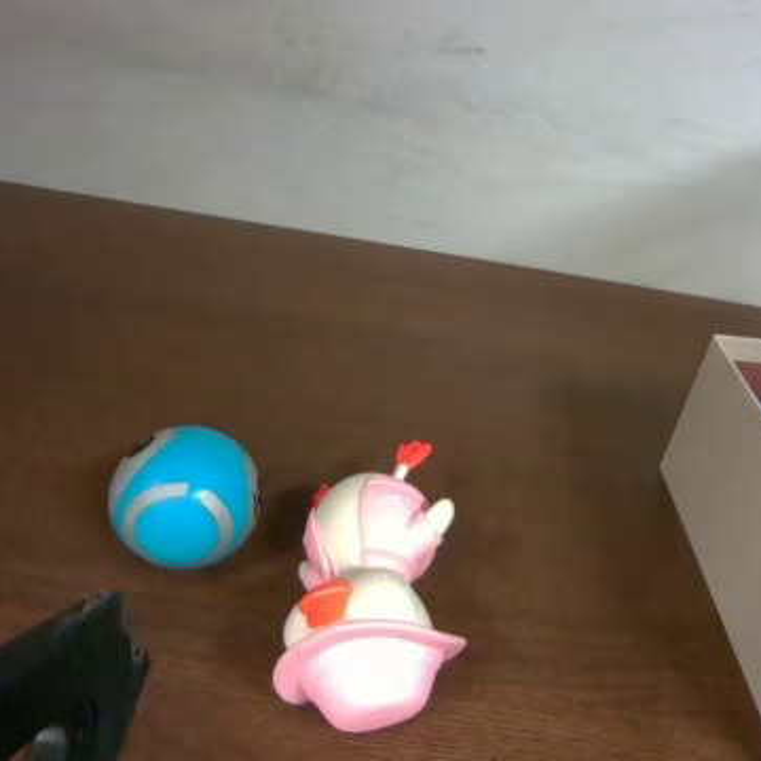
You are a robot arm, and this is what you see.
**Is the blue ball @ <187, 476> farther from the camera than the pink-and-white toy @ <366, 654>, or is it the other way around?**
blue ball

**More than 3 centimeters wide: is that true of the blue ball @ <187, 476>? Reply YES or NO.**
YES.

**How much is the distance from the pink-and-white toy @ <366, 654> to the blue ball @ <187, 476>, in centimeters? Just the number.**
10.0

